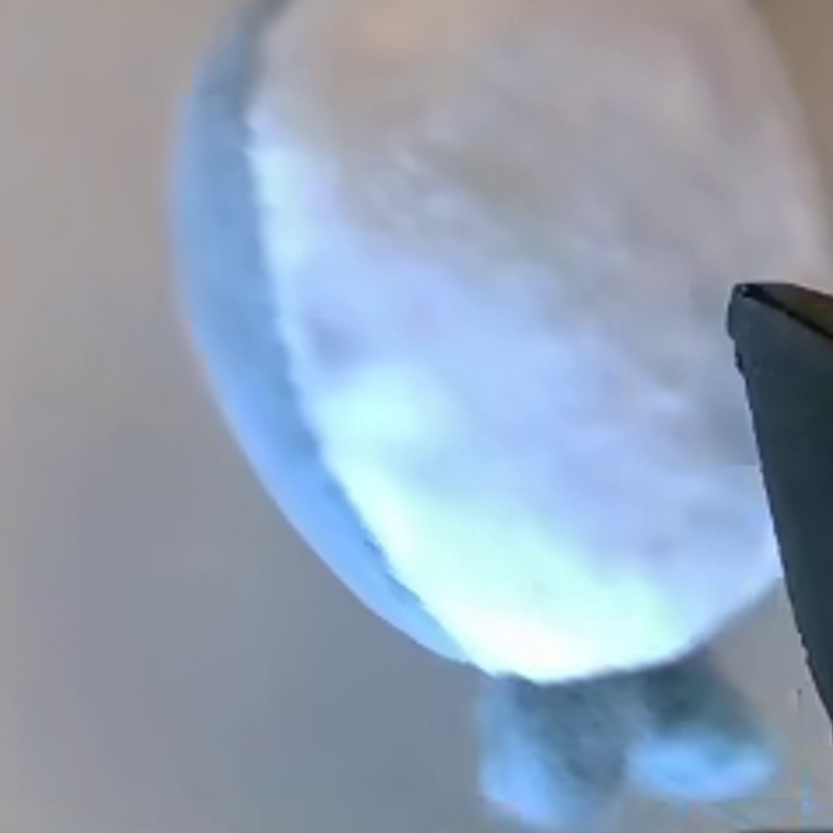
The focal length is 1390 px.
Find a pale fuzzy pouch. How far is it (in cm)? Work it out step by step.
Pixel: (495, 159)
Edges: (289, 511), (806, 140)
Apparent size = √((806 − 289)² + (511 − 140)²) = 636 px
Physical size ≈ 6.7 cm
Distance from the camera = focal length × physical size ÷ apparent size = 1390 × 6.7 ÷ 636 = 14.6 cm
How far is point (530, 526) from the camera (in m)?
0.138
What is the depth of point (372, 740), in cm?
18.4
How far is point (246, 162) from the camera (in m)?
0.141
